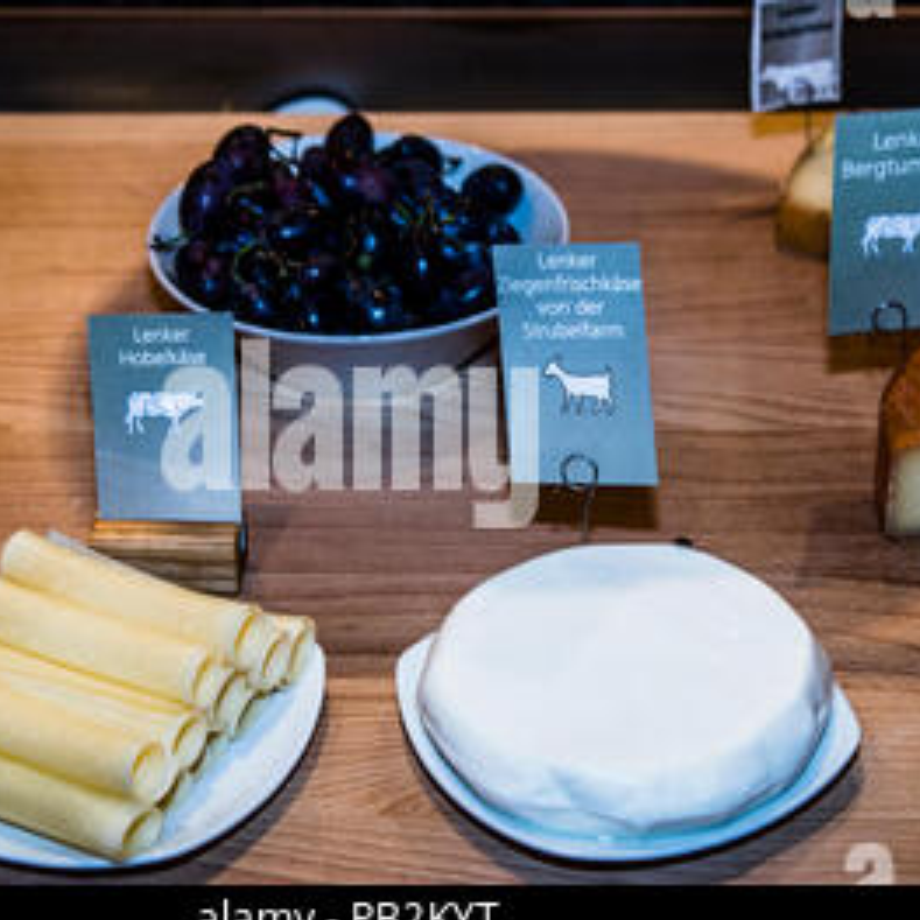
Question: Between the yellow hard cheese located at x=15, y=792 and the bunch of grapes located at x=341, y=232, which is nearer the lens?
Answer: The yellow hard cheese

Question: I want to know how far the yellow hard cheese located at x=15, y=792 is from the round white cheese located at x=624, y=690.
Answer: 25.9 cm

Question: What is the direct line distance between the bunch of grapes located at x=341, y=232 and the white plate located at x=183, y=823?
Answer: 36.6 cm

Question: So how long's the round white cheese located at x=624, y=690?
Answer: 17.3 cm

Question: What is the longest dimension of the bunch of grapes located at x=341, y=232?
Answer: 18.2 cm

